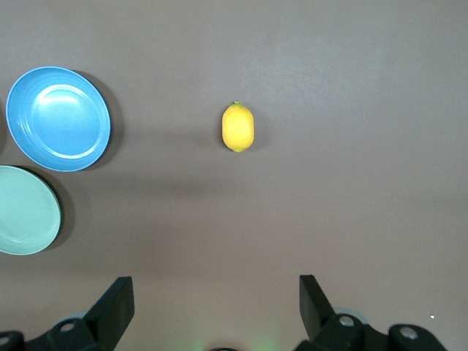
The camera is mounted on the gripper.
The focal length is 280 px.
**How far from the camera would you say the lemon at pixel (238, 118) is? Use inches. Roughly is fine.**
20

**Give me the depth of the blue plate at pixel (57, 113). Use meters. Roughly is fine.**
0.54

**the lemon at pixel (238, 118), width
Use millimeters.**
55

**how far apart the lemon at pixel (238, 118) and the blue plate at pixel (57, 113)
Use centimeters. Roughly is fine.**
35

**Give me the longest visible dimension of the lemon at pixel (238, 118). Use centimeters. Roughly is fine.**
9

